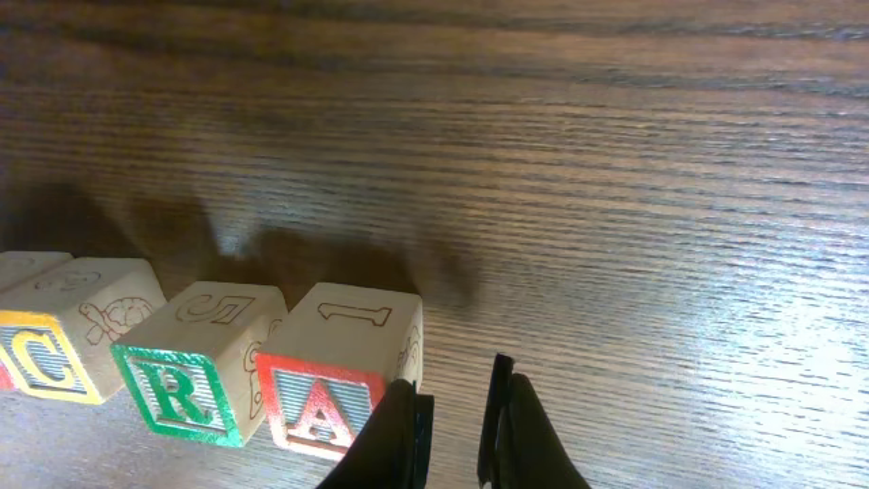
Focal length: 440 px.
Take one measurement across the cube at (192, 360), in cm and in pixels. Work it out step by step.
Physical size ≈ 4.1 cm
Opposite edges: (177, 437), (208, 281)
Size in the image = √((208 − 177)² + (437 − 281)²) = 159 px
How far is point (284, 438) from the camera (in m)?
0.11
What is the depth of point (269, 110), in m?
0.10
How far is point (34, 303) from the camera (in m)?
0.11
